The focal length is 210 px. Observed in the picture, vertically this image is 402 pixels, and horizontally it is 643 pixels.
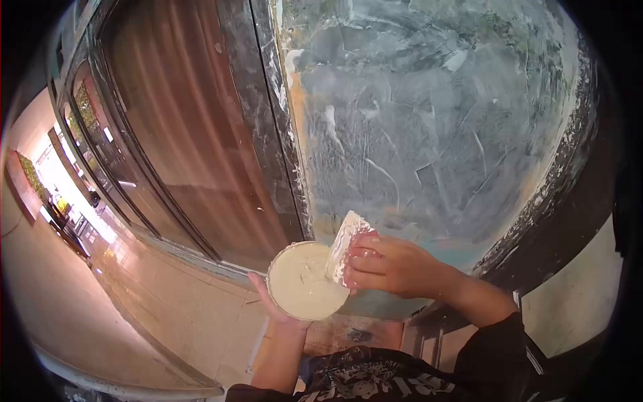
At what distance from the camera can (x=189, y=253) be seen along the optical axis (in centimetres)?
133.6

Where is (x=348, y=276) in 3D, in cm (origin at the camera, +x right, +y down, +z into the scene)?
(5.4, 11.1, 30.3)

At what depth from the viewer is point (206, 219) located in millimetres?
1179

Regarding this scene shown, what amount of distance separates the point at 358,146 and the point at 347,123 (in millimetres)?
51

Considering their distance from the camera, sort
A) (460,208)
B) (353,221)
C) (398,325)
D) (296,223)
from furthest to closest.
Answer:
(398,325)
(296,223)
(460,208)
(353,221)

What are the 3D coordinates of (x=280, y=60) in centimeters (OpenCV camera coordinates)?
(-5.5, -23.7, 27.4)

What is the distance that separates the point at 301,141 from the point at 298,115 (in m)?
0.055

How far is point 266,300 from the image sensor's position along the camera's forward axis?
33.4cm

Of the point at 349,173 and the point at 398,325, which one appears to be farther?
the point at 398,325

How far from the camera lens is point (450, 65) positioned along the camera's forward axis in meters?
0.201

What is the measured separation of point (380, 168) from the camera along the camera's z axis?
15.23 inches

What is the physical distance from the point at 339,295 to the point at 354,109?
319 mm

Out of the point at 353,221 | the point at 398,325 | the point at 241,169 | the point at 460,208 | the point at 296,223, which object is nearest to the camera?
the point at 353,221

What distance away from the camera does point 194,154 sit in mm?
844

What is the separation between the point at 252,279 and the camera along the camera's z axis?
350 millimetres

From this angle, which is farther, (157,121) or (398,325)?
(398,325)

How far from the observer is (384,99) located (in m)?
0.283

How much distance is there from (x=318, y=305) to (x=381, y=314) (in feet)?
3.963

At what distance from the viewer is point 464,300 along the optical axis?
22.9cm

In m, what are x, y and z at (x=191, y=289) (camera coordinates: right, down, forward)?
(-1.105, 0.769, 1.513)

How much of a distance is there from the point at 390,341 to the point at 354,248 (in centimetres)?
126.6

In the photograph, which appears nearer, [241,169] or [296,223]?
[296,223]

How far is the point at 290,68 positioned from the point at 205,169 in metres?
0.801
